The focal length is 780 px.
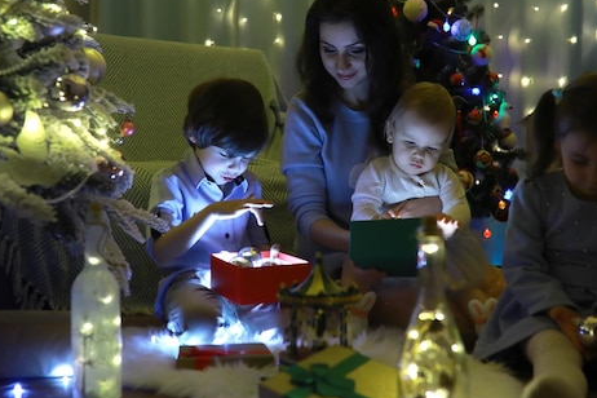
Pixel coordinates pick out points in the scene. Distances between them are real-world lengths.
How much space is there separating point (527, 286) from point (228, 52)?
1.96 m

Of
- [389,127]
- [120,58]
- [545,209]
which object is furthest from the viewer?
[120,58]

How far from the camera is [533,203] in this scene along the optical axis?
1560 mm

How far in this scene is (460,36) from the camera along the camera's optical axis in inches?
114

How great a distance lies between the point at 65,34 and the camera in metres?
1.50

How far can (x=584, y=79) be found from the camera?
4.85 ft

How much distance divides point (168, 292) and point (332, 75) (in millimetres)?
687

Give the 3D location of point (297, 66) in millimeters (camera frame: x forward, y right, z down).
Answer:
(2034, -2, -345)

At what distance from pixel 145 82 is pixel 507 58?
1685 millimetres

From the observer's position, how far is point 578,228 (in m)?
1.52

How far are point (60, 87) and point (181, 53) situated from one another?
1.63 metres

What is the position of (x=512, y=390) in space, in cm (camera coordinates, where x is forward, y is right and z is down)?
(132, 36, 33)

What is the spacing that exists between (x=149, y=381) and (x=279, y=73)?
248 centimetres

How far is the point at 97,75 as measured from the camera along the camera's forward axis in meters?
1.58

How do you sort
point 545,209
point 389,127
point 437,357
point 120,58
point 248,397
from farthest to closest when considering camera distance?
point 120,58
point 389,127
point 545,209
point 248,397
point 437,357

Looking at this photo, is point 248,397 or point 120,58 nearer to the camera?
point 248,397

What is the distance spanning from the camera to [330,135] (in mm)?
2027

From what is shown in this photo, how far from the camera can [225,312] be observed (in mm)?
1755

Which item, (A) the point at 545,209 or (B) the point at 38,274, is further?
(B) the point at 38,274

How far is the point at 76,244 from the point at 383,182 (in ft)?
2.46

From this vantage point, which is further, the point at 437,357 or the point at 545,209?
the point at 545,209

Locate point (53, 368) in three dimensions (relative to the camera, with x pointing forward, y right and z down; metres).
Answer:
(1.45, -0.46, 0.32)

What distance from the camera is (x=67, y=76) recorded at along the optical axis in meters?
1.44
